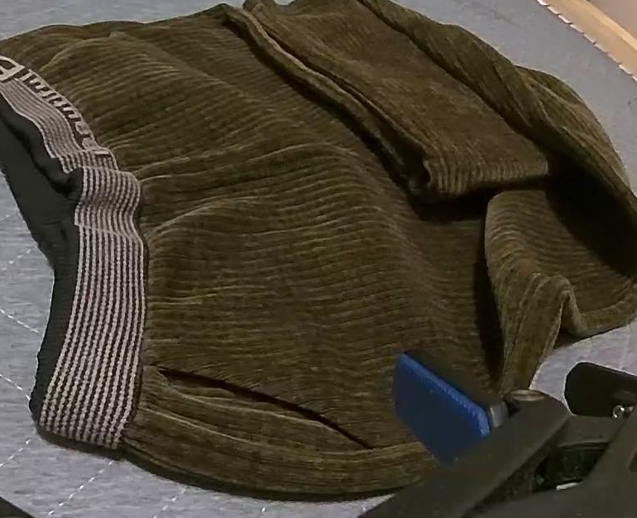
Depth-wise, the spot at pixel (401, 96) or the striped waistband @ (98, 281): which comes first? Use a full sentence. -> Comparing the spot at pixel (401, 96) with the striped waistband @ (98, 281), the nearer to the camera is the striped waistband @ (98, 281).
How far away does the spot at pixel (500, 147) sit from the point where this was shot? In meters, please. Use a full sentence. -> From the lens, the spot at pixel (500, 147) is about 0.45 meters away.
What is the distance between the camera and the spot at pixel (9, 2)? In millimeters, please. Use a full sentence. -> The range from the camera to the spot at pixel (9, 2) is 501 millimeters.
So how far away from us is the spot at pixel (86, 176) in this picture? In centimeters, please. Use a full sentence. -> In camera coordinates, the spot at pixel (86, 176) has a depth of 32 centimeters.
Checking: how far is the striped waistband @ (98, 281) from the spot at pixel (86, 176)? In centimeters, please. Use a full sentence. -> The segment joining the striped waistband @ (98, 281) and the spot at pixel (86, 176) has a length of 7 centimeters.
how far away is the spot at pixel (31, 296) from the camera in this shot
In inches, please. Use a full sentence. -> From the lens, the spot at pixel (31, 296) is about 12 inches away.
